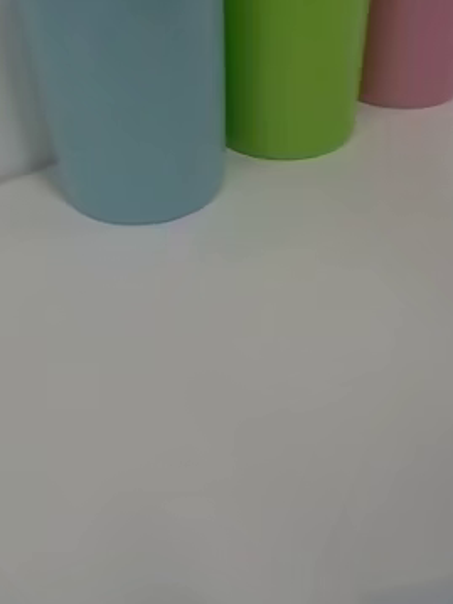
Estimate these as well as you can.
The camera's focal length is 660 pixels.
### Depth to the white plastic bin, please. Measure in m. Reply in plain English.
I can't spot any white plastic bin.

### How long would a straight line from pixel <175, 118> to pixel <273, 52> be (m)? Reply in plain English.
The vector from pixel <175, 118> to pixel <273, 52> has a length of 0.121 m.

### Check: the lime green bin nearer than 0.77 m to camera?
yes

### Out of pixel <266, 456> and the light blue bin @ <135, 78>, which is closer in? Reply in plain English.
The nearer to the camera, of pixel <266, 456> and the light blue bin @ <135, 78>, is pixel <266, 456>.

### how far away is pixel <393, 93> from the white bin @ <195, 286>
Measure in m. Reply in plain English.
I don't see the white bin anywhere in the frame.

